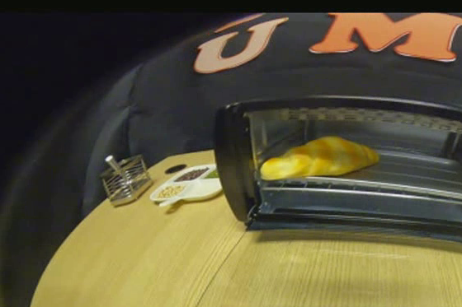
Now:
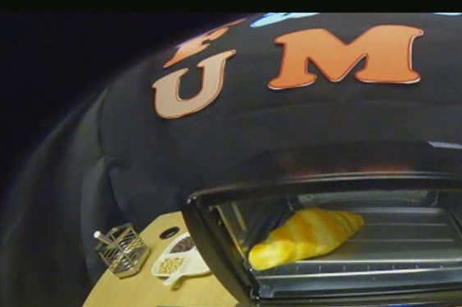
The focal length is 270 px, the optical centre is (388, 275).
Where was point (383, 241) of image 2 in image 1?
[394, 176]
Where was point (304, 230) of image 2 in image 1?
[323, 149]
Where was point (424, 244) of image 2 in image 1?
[435, 184]
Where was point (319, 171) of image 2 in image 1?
[351, 90]
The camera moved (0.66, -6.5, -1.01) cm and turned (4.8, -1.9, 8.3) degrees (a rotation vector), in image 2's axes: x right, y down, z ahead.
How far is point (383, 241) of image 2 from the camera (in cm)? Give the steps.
Match in image 1: (394, 176)
Lens distortion: too large to triangulate
Depth by eye ≈ 33.0 cm
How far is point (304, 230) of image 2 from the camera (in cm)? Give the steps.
Match in image 1: (323, 149)
Lens distortion: too large to triangulate
Depth by eye ≈ 28.7 cm
